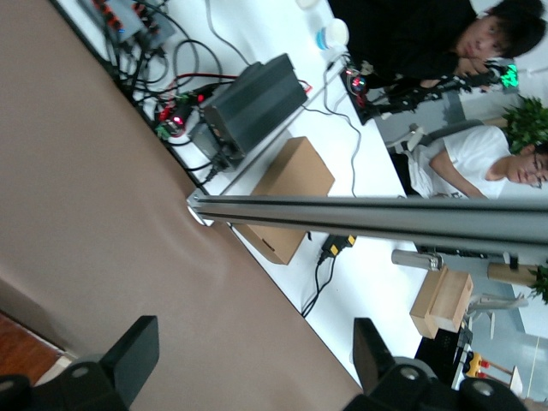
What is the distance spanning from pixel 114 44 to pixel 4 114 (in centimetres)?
21.6

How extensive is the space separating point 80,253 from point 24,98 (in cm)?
26.2

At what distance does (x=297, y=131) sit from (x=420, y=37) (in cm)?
64.6

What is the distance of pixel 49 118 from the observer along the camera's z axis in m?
0.540

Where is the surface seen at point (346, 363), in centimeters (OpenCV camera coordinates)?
(23.5, 52.0, 111.2)

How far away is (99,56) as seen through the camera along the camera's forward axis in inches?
23.20

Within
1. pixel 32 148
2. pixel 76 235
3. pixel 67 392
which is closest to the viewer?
pixel 67 392

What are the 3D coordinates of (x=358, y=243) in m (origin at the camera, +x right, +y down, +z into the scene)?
(0.281, 0.118, 1.142)

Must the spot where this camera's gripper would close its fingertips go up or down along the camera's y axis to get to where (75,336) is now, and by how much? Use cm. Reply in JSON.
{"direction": "down", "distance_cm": 15.8}

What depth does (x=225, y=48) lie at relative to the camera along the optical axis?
764 mm

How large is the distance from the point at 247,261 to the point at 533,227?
2.099ft

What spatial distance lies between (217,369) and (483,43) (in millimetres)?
1234

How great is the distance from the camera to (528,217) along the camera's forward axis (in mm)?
258

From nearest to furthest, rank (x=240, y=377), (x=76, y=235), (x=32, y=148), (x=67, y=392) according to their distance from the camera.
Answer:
(x=67, y=392) → (x=32, y=148) → (x=76, y=235) → (x=240, y=377)

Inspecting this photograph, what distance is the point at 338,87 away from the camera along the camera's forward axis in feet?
3.447

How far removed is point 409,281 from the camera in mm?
1412

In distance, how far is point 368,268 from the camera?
1.191 m

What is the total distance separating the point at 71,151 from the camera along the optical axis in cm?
56.2

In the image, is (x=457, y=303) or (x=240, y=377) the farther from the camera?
(x=457, y=303)

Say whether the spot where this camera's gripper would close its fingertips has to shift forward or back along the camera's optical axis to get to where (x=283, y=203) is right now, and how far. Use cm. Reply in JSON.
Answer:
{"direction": "forward", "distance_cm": 35.3}

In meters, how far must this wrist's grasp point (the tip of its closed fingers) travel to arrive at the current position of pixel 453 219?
0.232

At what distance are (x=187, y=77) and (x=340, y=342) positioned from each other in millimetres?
907

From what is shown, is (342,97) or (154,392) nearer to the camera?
(154,392)

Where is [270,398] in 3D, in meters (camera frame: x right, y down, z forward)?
(-0.018, 0.507, 0.883)

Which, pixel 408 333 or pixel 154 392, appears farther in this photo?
pixel 408 333

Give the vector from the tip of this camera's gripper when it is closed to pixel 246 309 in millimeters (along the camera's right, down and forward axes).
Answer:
(-65, 186, 657)

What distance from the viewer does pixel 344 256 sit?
3.587 feet
